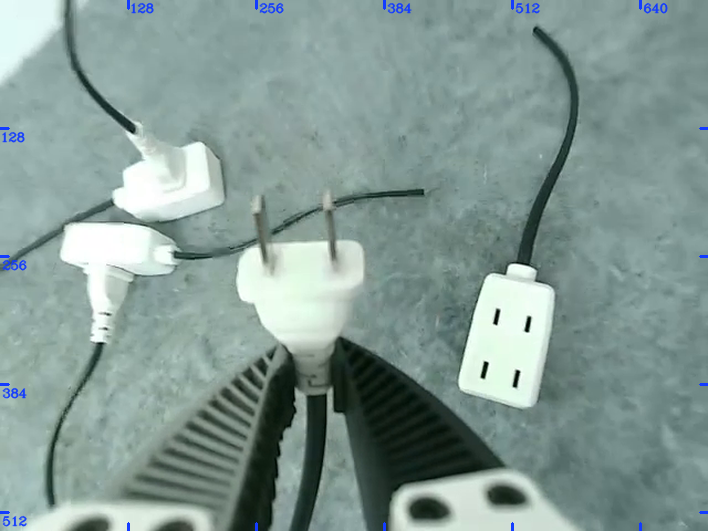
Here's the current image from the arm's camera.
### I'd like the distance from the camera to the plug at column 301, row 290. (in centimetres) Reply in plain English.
About 9.4 cm.

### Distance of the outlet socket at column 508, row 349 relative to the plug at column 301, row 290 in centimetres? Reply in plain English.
My estimate is 12.6 cm.

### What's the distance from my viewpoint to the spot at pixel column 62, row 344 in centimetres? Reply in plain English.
27.4 cm from the camera.

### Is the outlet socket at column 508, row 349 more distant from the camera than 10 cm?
Yep.

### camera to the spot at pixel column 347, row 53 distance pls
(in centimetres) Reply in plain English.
27.6 cm.

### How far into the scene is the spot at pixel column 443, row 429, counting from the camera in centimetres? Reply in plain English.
Its depth is about 9.1 cm.

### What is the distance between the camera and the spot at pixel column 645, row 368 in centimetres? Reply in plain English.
Close to 19.7 cm.

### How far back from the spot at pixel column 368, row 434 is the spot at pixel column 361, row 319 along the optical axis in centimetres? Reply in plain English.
14.0 cm farther.

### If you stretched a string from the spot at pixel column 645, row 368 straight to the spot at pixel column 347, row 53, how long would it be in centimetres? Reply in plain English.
roughly 21.2 cm

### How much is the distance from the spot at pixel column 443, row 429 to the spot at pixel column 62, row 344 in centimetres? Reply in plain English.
That's roughly 25.4 cm.

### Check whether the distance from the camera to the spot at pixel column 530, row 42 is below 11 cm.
Nope.

